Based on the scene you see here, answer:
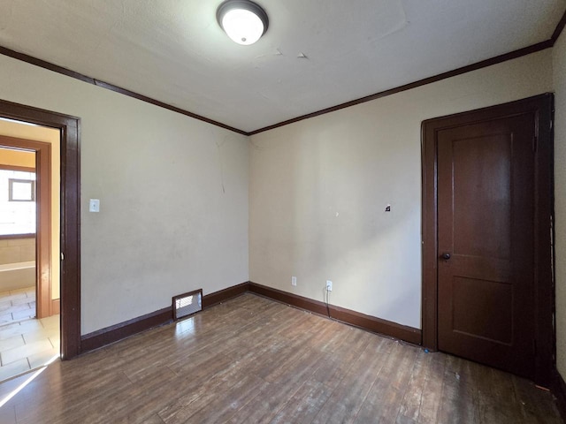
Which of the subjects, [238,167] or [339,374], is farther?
[238,167]

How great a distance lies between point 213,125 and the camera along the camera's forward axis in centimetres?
327

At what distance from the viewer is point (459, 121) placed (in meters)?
2.05

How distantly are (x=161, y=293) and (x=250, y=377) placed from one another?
4.88 ft

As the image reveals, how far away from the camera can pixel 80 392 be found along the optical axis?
1.67m

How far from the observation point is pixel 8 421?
4.71 feet

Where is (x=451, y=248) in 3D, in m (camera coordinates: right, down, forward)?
(1.51, 0.33, 2.10)

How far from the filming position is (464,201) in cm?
204

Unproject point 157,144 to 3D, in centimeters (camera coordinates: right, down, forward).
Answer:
(-143, -77, 269)

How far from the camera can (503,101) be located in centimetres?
188

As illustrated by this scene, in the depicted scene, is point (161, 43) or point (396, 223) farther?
point (396, 223)

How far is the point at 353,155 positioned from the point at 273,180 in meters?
1.24

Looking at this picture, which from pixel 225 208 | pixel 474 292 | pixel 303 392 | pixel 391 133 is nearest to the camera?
pixel 303 392

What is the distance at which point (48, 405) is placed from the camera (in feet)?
5.14

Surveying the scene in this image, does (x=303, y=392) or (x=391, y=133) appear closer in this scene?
(x=303, y=392)

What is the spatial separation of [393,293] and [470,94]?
195cm

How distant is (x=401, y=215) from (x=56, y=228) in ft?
13.4

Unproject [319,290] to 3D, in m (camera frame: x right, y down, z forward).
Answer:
(0.46, 0.99, 2.96)

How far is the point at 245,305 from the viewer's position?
3.25 meters

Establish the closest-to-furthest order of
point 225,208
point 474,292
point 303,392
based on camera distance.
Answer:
point 303,392, point 474,292, point 225,208

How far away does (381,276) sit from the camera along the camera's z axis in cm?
248

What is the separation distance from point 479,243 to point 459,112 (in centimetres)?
115

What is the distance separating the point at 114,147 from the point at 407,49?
2770 millimetres
